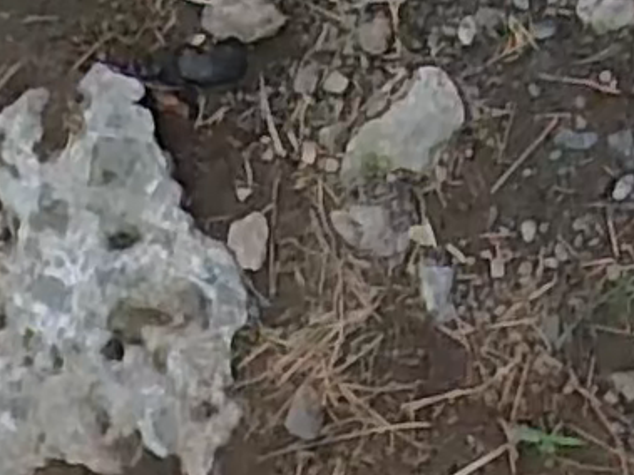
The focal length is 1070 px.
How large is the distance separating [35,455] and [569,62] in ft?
1.424

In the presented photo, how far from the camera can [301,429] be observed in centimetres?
69.3

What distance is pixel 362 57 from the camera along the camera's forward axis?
71.2cm

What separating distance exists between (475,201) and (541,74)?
9.2 centimetres

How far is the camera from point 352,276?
2.285 feet

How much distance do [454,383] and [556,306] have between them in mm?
82

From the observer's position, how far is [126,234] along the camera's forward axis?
702 mm

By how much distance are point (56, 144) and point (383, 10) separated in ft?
0.763

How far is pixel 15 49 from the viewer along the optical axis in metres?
0.749

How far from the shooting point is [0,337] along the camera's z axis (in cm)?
72.8

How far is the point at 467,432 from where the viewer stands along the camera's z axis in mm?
685

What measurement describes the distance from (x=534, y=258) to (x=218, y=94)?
23.5cm

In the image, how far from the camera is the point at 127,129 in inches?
27.53

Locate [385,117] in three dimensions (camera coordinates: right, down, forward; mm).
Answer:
(45, -78, 702)

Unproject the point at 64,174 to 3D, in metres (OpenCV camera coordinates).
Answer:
(-0.164, -0.041, 0.706)

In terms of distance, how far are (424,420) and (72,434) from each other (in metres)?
0.231

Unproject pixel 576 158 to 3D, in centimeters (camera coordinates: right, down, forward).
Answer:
(16.6, -5.1, 68.1)

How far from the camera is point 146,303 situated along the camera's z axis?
703 mm
